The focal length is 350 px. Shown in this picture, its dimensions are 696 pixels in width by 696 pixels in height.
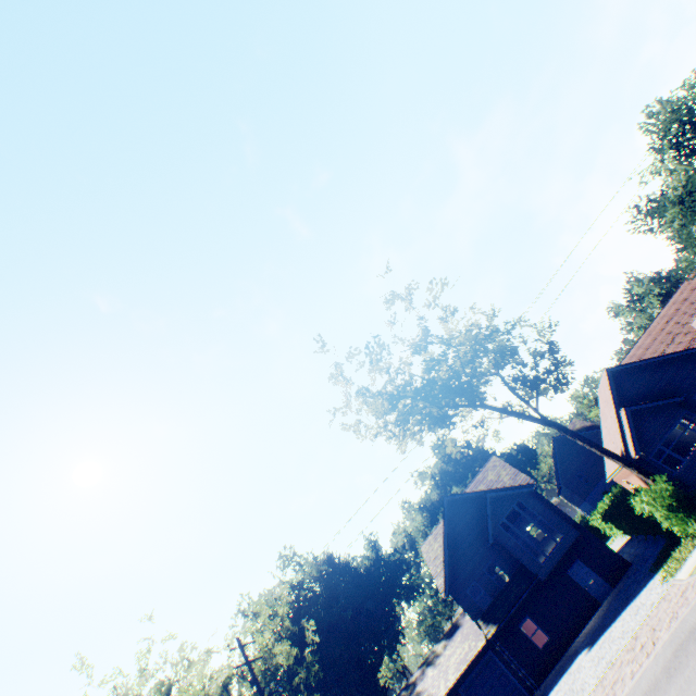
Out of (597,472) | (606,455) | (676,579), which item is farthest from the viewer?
(597,472)

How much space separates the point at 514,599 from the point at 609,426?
1539 centimetres

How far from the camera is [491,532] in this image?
25.3 m

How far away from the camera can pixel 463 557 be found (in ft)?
88.0

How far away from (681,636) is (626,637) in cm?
534

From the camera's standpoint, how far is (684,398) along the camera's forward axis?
2480 centimetres

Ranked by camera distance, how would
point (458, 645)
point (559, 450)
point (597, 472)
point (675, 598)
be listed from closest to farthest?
point (675, 598) < point (458, 645) < point (597, 472) < point (559, 450)

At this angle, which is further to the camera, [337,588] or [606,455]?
[337,588]

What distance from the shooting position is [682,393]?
25.0 m

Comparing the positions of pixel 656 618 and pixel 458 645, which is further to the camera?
pixel 458 645

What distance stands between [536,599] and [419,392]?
16.6 m

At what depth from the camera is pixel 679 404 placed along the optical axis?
24.8 m

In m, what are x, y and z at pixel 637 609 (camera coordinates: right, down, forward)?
(13.44, 12.13, 16.14)

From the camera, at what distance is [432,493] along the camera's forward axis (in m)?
67.9

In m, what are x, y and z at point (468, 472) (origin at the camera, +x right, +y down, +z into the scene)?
(22.23, 23.03, 64.38)

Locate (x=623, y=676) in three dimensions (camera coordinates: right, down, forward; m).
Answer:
(9.97, 11.90, 12.59)

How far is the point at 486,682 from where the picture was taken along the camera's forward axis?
23.3m

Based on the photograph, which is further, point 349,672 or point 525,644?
point 349,672

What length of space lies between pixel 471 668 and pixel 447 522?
897cm

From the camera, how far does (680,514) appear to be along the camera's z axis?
50.8 feet

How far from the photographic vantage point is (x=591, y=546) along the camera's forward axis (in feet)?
77.9

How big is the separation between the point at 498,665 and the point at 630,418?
750 inches

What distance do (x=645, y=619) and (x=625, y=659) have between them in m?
2.22
